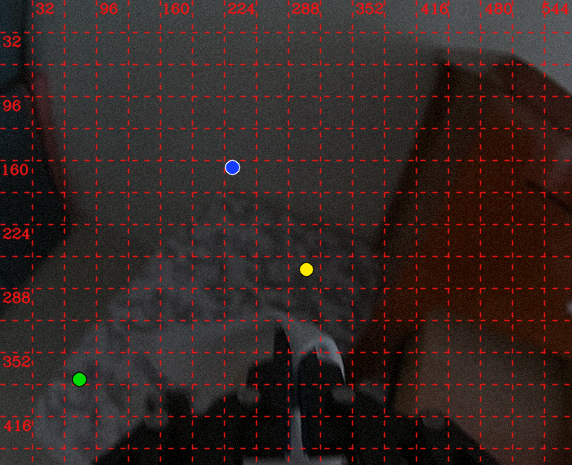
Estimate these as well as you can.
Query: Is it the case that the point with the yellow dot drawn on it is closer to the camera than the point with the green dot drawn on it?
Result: Nope
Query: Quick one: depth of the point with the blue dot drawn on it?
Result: 73.3 cm
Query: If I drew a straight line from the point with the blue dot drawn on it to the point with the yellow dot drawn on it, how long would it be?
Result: 33.0 cm
